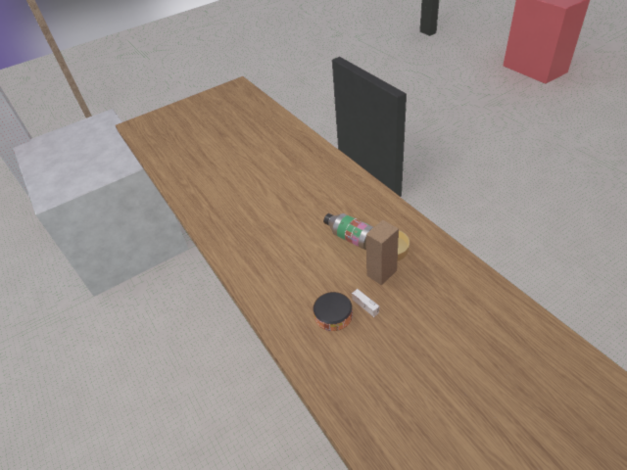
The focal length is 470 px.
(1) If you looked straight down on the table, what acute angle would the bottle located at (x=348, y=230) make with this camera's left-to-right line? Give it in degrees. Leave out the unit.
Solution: 38
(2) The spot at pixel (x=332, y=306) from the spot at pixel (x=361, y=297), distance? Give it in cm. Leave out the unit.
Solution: 7.0
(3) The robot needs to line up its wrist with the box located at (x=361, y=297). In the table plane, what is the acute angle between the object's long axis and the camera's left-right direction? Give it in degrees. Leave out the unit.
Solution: 49
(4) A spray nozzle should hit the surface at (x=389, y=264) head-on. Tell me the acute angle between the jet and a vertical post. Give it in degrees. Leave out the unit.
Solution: 90
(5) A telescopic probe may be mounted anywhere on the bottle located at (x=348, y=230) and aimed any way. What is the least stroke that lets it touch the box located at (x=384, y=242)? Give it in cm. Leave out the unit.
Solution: 5.0
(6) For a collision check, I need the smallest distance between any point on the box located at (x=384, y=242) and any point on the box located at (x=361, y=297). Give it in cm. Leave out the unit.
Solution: 5.7
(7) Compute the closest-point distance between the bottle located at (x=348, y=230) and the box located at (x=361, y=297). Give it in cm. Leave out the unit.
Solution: 12.6
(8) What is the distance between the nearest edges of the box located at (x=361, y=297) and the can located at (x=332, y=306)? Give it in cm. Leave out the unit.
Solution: 1.7
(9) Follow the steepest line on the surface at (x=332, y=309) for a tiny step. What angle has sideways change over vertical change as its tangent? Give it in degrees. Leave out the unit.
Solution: 90
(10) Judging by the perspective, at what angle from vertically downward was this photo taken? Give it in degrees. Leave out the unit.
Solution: 45
